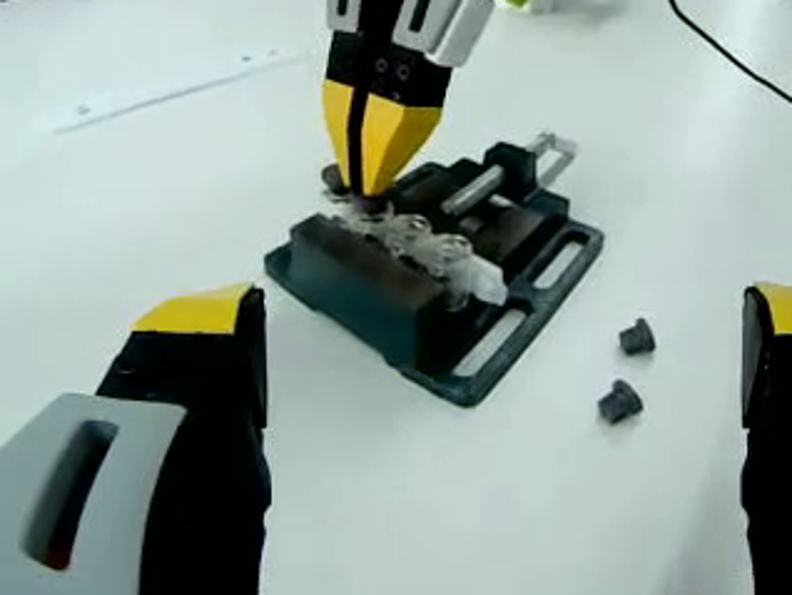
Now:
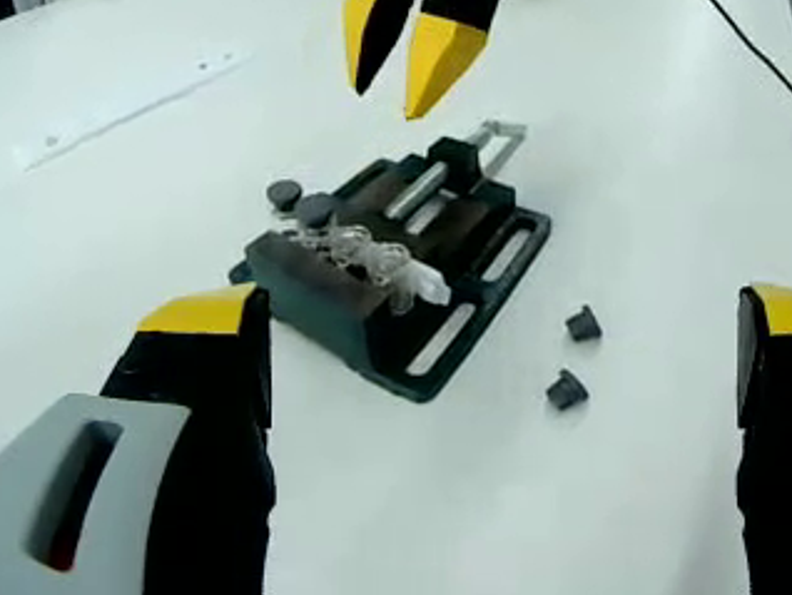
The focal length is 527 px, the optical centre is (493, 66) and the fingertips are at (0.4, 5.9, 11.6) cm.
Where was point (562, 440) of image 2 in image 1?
[613, 451]
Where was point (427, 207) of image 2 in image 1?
[479, 211]
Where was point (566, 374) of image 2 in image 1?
[621, 385]
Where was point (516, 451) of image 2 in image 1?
[565, 460]
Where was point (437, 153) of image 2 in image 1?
[493, 156]
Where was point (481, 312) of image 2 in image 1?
[531, 319]
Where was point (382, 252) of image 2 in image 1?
[440, 244]
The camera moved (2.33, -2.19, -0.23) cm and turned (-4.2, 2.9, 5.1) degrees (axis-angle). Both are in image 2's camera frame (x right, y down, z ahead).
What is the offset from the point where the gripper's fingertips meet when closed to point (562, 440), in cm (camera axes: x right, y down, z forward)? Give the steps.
Match in image 1: (613, 451)
Lens distortion: large, but it mostly cancels out here
With the camera's turn undone = (613, 451) rotated by (4.2, -2.9, -5.1) degrees = (610, 381)
Parallax in y = 381 - 440 = -59 px
Pixels from centre = 381 - 66 = 315 px
Depth = (focal length × move down - pixels from centre × move ahead) / parallax = (527 × (-2.19) - 315 × (-0.23)) / (-59) = (-1154.13 - (-72.45)) / (-59) = -1081.68 / (-59) = 18.3 cm
Right of the camera ≈ 3.0 cm
Down from the camera ≈ 16.1 cm
From the fingertips = (right, down, depth) - fingertips = (3.0, 16.1, 18.3) - (0.4, 5.9, 11.6) = (2.6, 10.2, 6.7) cm
Would the fingertips close on that exact spot? no
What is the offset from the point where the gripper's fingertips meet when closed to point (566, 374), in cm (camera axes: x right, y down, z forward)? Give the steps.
Match in image 1: (621, 385)
Lens distortion: large, but it mostly cancels out here
With the camera's turn undone = (621, 385) rotated by (4.2, -2.9, -5.1) degrees = (613, 320)
Parallax in y = 320 - 374 = -54 px
Pixels from centre = 320 - 66 = 254 px
Depth = (focal length × move down - pixels from centre × move ahead) / parallax = (527 × (-2.19) - 254 × (-0.23)) / (-54) = (-1154.13 - (-58.42)) / (-54) = -1095.71 / (-54) = 20.3 cm
Right of the camera ≈ 3.2 cm
Down from the camera ≈ 13.7 cm
From the fingertips = (right, down, depth) - fingertips = (3.2, 13.7, 20.3) - (0.4, 5.9, 11.6) = (2.8, 7.8, 8.7) cm
Would the fingertips close on that exact spot? no
